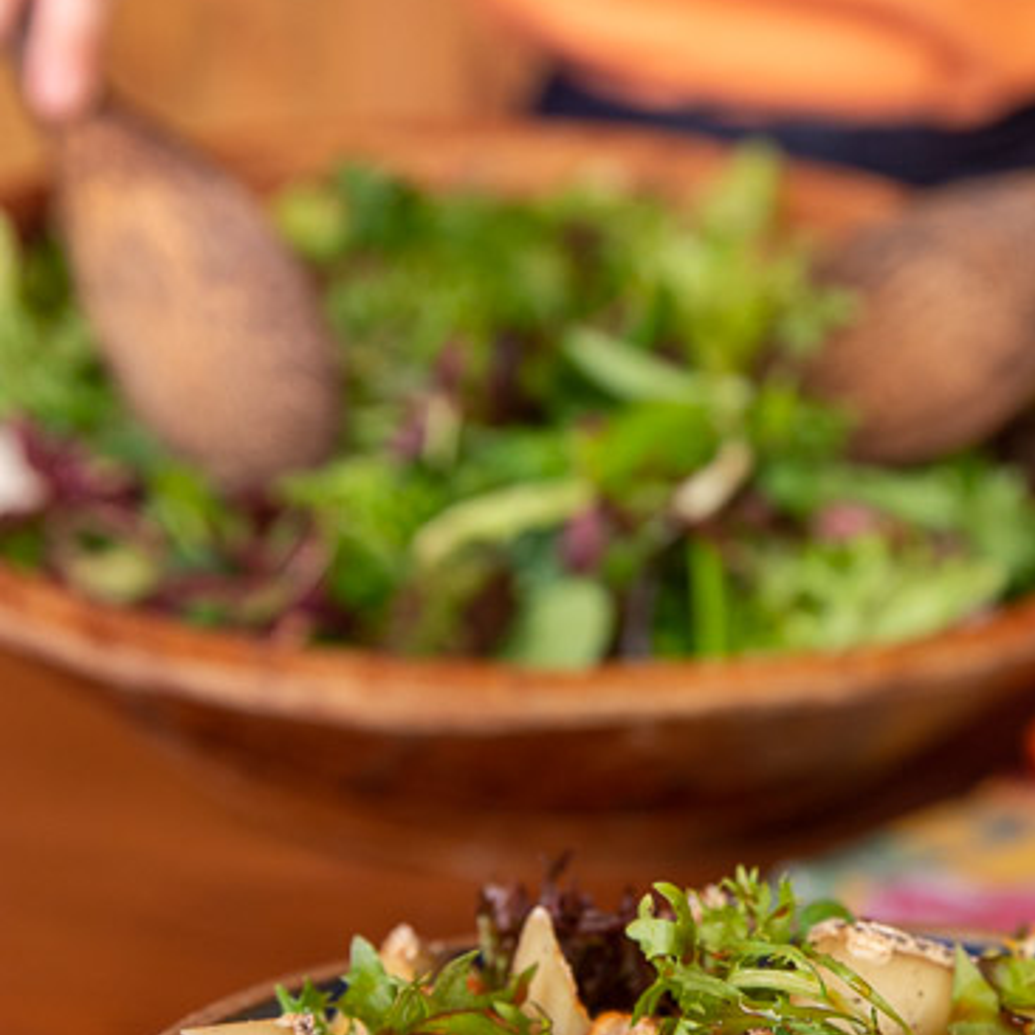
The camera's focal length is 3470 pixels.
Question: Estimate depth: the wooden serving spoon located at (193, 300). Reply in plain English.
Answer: The depth of the wooden serving spoon located at (193, 300) is 33.3 inches.

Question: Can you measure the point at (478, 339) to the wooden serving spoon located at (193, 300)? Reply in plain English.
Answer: distance from the point at (478, 339) to the wooden serving spoon located at (193, 300) is roughly 3.0 inches

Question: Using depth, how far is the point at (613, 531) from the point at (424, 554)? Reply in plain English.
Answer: Between the point at (613, 531) and the point at (424, 554), the distance is 1.8 inches.

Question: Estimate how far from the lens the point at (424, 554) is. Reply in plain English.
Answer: The z-distance from the camera to the point at (424, 554) is 32.1 inches.

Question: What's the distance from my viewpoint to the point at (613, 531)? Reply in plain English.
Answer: From the look of it, the point at (613, 531) is 32.2 inches from the camera.

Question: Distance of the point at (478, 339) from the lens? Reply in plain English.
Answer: The estimated depth of the point at (478, 339) from the camera is 34.8 inches.

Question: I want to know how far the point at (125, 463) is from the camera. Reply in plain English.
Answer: In this image, the depth of the point at (125, 463) is roughly 35.3 inches.

